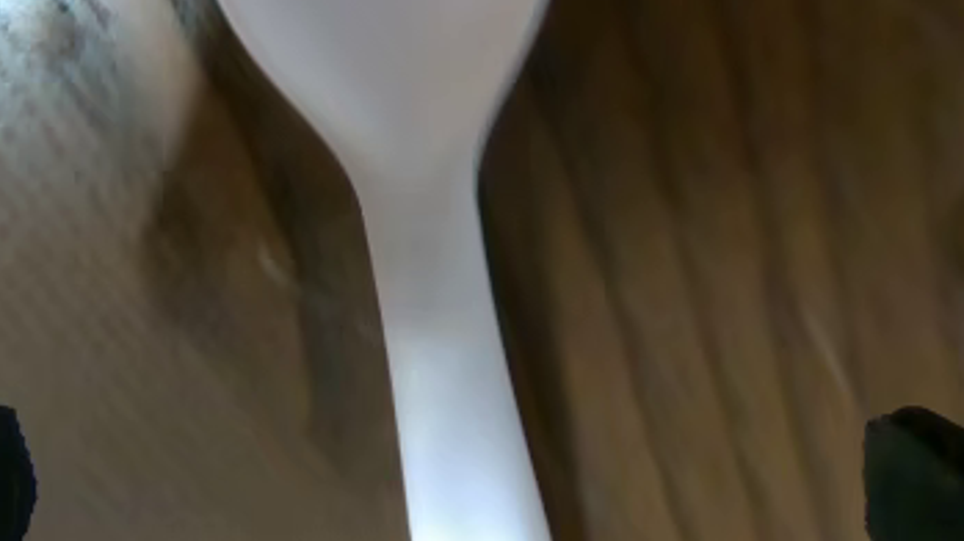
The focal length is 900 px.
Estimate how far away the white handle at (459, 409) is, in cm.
12.5
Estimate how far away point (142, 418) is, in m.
0.128
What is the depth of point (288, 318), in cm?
11.9
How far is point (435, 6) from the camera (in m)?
0.094
